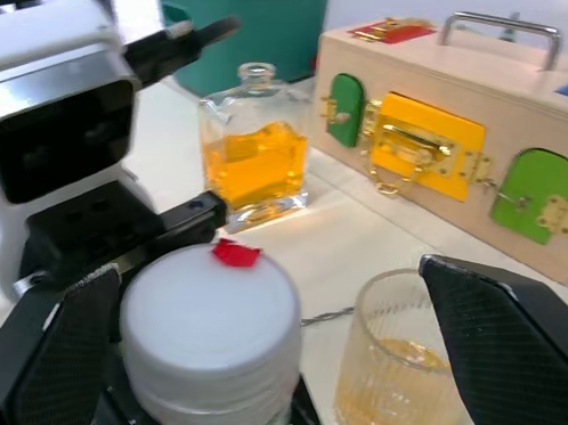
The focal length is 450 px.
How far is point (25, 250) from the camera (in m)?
0.14
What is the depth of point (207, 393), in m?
0.10
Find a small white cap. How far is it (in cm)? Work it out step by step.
Position in the image: (211, 335)
Endpoints: (123, 340), (300, 340)
Size in the image = 300 - 123 = 177 px
Real size ≈ 4.2 cm
Distance from the camera = focal length × real size / size in the image = 450 × 4.2 / 177 = 10.7 cm
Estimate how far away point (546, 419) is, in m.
0.06
